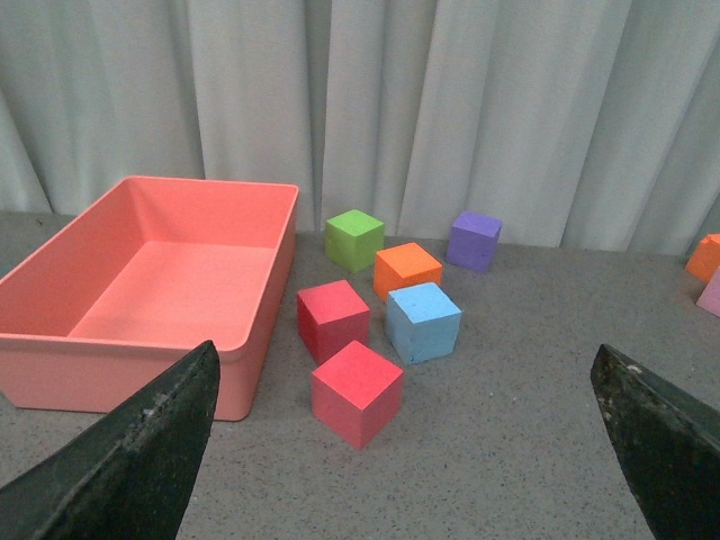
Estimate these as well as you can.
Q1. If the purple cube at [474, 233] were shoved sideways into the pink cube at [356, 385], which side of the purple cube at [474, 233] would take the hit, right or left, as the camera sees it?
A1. Left

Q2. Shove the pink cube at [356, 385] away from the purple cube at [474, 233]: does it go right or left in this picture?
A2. Left

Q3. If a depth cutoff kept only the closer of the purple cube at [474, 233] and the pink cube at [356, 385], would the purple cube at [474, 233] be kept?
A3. No

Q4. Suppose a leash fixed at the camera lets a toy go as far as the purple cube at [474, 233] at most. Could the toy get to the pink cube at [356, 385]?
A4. Yes

